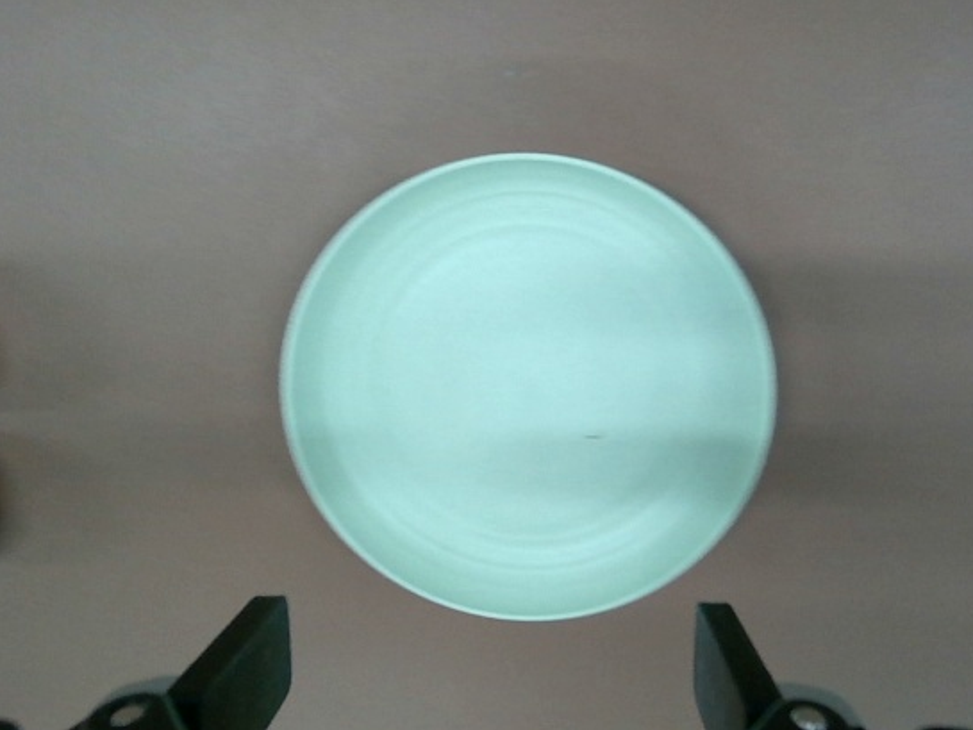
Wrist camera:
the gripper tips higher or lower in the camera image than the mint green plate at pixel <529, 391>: lower
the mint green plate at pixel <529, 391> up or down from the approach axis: up
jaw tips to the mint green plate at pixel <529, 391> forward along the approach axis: 7 inches
